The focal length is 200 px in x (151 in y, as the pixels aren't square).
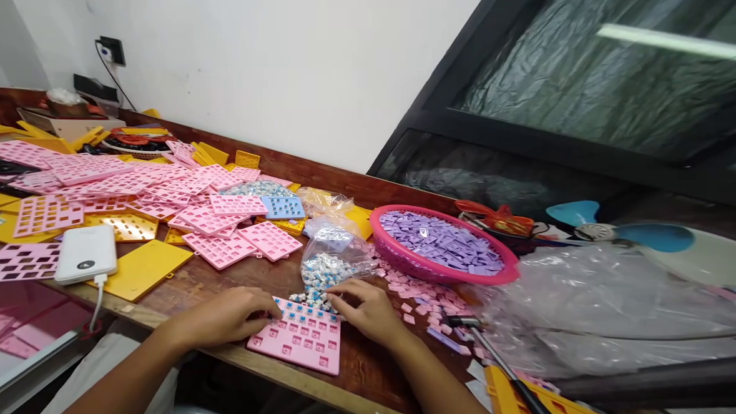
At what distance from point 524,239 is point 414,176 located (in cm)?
44.3

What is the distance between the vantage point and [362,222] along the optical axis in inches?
27.75

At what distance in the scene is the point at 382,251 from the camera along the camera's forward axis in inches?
23.18

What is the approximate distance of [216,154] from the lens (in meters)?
0.668

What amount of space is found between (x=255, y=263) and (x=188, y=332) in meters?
0.224

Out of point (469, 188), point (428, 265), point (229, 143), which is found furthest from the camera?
point (469, 188)

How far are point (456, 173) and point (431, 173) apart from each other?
0.079 meters

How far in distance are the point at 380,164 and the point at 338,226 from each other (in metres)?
0.452

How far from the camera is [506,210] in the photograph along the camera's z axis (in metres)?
0.885

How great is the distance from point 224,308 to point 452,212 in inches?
33.65

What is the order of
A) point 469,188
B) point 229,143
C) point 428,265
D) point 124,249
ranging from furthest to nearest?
point 469,188, point 229,143, point 428,265, point 124,249

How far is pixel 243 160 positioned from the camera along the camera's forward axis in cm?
69.7

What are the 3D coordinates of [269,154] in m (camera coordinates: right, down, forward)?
(-0.371, -0.275, 0.706)

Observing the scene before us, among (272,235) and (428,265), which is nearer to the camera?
(272,235)

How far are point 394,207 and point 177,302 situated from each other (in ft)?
2.146

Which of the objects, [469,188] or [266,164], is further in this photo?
[469,188]

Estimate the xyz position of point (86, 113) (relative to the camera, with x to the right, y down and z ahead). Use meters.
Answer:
(-0.989, -0.472, 0.422)

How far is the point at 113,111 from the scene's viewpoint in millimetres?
501

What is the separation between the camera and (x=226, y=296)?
0.206 m

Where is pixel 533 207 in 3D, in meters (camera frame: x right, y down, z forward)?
(0.590, 0.006, 1.066)

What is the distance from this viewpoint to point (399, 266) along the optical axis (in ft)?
1.813

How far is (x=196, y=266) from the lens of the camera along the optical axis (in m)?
0.296
